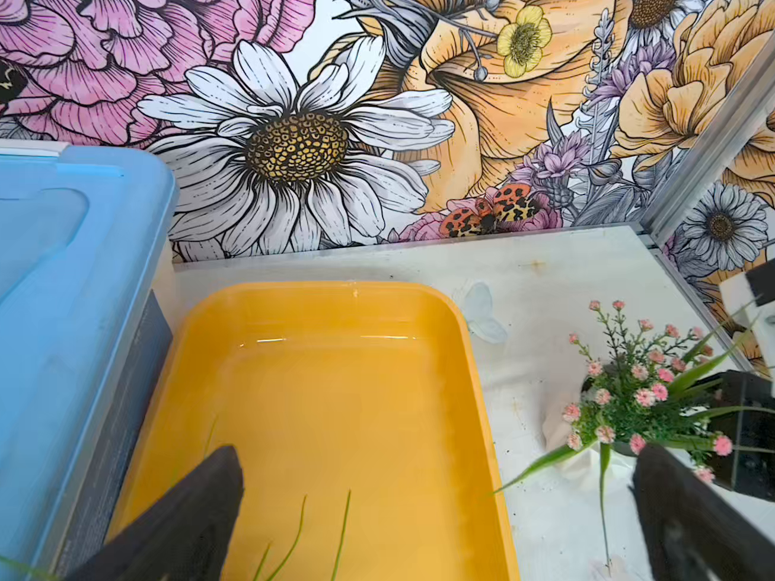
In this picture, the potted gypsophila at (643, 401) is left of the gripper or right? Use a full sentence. The potted gypsophila at (643, 401) is positioned to the gripper's right.
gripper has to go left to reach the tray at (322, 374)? yep
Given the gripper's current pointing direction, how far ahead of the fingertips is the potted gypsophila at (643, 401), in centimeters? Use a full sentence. The potted gypsophila at (643, 401) lies ahead of the gripper tips, along the gripper axis, by 13.7 centimeters.
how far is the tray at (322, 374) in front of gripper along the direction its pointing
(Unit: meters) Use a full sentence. Depth-wise, along the approach, the tray at (322, 374) lies in front of the fingers by 0.235 meters.
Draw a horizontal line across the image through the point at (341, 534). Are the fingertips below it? Nope.
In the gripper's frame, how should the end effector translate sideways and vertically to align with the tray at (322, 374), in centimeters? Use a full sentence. The in-plane displacement from the gripper axis to the tray at (322, 374) amounts to 11.9 centimeters left and 19.8 centimeters down.
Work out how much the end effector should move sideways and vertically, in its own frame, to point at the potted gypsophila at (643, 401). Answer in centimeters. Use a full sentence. The sideways and vertical offset from the gripper's axis to the potted gypsophila at (643, 401) is 13.8 centimeters right and 12.8 centimeters down.
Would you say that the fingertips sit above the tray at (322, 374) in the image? Nope.
